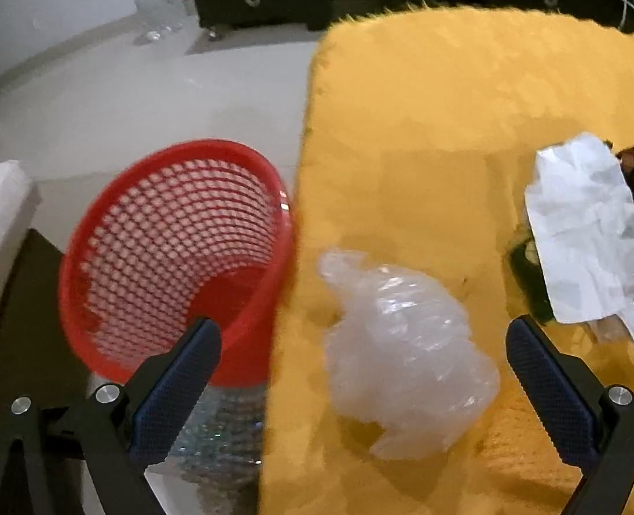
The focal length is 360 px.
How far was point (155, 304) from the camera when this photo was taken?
1.181ft

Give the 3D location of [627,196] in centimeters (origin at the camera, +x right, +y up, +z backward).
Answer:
(19.9, 3.5, -16.4)

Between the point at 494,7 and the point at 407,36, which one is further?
the point at 494,7

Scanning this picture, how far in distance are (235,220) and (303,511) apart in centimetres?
27.2

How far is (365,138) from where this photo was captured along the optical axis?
291mm

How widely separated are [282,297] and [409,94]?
0.233 meters

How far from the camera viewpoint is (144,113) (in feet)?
3.454

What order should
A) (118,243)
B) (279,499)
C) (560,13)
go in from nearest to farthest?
1. (279,499)
2. (118,243)
3. (560,13)

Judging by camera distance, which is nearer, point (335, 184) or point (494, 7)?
point (335, 184)

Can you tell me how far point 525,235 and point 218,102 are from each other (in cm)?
102.2

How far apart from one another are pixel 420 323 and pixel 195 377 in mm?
90

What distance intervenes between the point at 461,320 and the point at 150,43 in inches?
72.55

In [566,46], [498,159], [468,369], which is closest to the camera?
[468,369]

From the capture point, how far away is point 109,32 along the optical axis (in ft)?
5.120

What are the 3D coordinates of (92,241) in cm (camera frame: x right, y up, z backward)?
(-20.7, 1.0, -28.3)

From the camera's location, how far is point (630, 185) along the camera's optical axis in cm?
17.3

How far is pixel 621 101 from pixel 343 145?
0.365 meters

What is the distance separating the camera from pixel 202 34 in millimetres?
1303

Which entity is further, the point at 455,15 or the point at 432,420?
the point at 455,15

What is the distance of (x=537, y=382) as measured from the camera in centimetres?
8.4

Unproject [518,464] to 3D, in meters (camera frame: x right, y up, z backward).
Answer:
(0.108, -0.122, -0.155)

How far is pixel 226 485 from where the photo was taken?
30.6cm

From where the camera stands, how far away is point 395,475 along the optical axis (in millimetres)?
166
